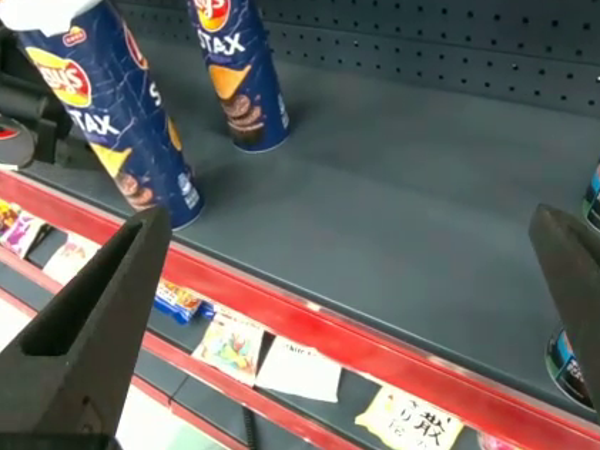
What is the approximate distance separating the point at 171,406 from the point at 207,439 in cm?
12.7

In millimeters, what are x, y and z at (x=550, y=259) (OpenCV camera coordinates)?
(64, 9, 118)

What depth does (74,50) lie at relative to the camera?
0.293m

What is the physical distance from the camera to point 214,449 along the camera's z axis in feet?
3.819

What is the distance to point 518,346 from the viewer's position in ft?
0.996

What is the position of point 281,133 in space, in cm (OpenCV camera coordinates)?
(-1.9, -9.3, 48.1)

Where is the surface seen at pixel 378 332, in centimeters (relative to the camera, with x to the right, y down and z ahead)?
(5.5, 7.6, 32.6)

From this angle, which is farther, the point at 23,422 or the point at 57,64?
the point at 57,64

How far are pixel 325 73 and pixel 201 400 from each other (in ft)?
3.073

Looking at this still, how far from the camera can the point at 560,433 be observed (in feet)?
0.919

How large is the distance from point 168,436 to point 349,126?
1.049 meters

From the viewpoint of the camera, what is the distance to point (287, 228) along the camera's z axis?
1.336 ft

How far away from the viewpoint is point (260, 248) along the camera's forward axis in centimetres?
39.8

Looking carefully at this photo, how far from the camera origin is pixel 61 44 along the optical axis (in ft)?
0.946

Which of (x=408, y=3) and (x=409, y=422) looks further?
(x=409, y=422)

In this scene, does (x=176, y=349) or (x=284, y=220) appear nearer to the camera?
(x=284, y=220)

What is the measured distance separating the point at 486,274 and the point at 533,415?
0.101 metres

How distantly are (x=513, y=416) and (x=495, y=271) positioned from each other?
102 millimetres

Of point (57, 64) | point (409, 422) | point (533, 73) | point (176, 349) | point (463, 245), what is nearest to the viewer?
point (57, 64)

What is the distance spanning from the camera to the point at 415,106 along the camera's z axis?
0.490 m

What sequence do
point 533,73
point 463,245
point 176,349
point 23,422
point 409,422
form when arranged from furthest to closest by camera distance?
1. point 176,349
2. point 409,422
3. point 533,73
4. point 463,245
5. point 23,422

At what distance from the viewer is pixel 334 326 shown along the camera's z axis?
0.347m

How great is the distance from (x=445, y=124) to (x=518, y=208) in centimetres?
12.5
